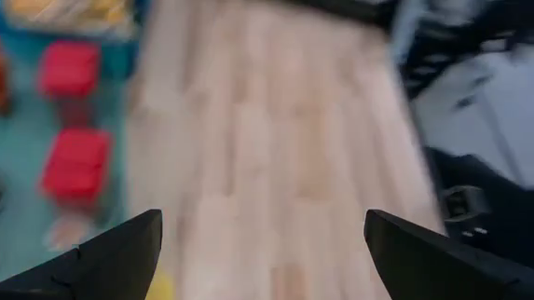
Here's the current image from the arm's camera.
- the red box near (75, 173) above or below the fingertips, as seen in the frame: above
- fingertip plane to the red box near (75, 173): 5.6 inches
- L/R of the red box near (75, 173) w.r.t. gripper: left
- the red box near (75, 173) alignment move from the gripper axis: 5.9 inches to the left, then 1.4 inches down
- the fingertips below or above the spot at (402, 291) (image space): above
